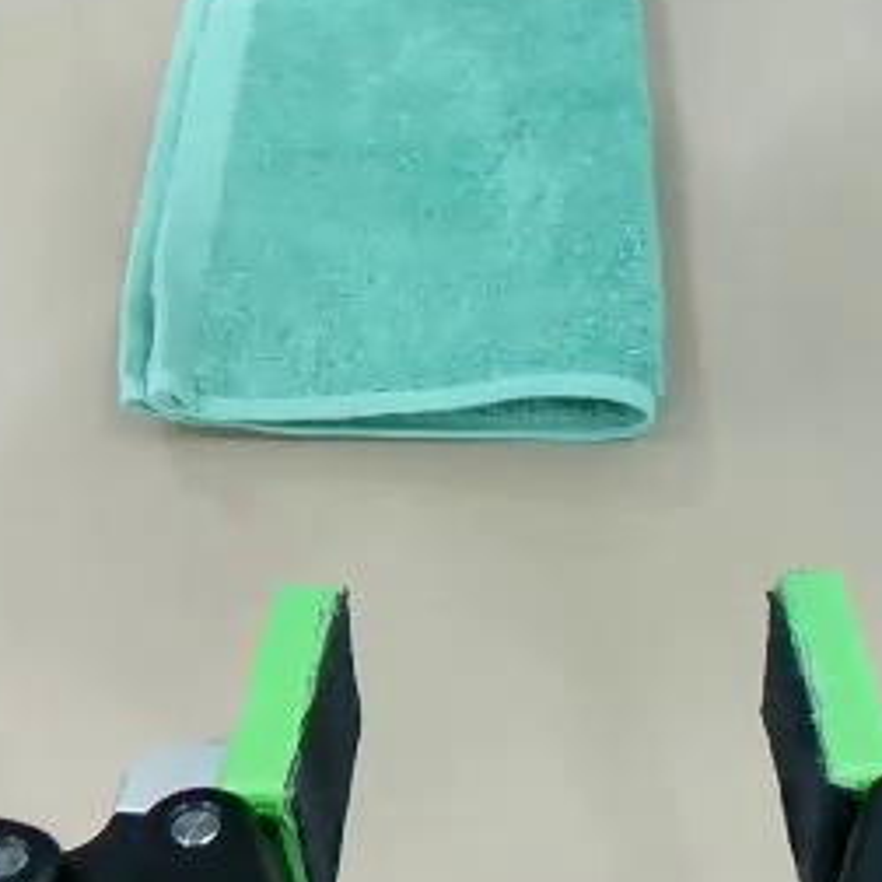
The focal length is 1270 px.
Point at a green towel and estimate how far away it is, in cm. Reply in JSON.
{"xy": [397, 222], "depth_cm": 41.5}
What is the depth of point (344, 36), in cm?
46.6
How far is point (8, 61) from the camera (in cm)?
46.6
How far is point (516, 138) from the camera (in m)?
0.436
